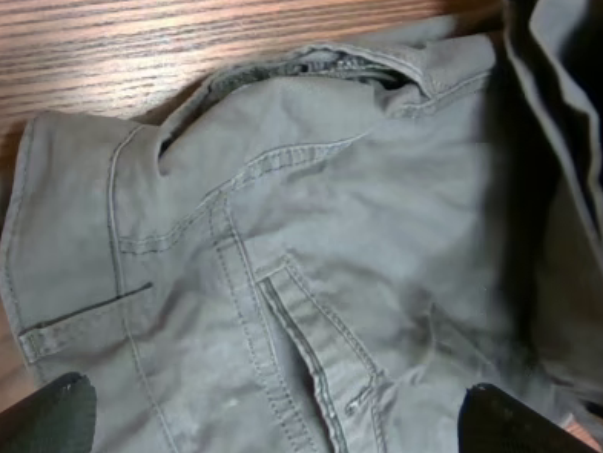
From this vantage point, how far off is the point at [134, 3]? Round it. Looks like 19 centimeters.
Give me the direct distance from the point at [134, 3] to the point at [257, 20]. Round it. approx 5 centimeters
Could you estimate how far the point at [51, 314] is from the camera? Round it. The depth is 18 centimeters.
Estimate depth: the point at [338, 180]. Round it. Maybe 23 centimeters.
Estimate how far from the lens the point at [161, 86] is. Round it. About 20 centimeters.
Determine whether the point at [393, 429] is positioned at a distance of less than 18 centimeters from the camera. no
